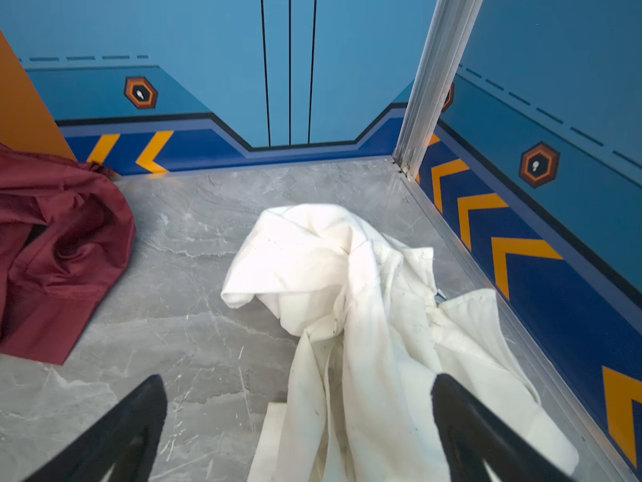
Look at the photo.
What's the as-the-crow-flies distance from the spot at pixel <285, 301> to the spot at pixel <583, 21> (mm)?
372 mm
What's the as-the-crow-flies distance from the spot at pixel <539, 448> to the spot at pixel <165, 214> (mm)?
435 mm
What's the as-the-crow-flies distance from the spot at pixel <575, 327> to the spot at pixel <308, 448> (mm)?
313 mm
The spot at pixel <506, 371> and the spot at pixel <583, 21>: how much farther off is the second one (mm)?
62 mm
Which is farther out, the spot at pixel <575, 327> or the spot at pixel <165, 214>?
the spot at pixel <165, 214>
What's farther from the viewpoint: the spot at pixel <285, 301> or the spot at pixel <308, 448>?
the spot at pixel <285, 301>
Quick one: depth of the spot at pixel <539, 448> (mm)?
188 mm
